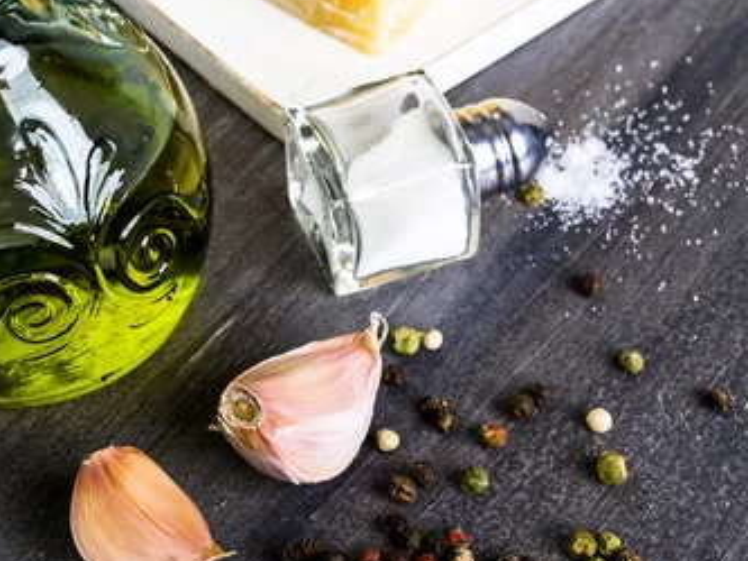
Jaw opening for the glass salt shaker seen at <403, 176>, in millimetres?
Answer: Somewhere near 43 millimetres.
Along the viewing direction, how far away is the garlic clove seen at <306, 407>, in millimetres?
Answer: The camera is 472 millimetres from the garlic clove seen at <306, 407>.
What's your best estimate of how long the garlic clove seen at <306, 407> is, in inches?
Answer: 1.6 inches.
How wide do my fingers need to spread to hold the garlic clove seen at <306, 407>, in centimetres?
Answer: 2.7 centimetres
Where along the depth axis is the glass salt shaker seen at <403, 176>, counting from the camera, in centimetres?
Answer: 50.1 centimetres or so.
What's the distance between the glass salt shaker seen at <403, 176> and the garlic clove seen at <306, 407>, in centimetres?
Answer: That's roughly 6.0 centimetres.
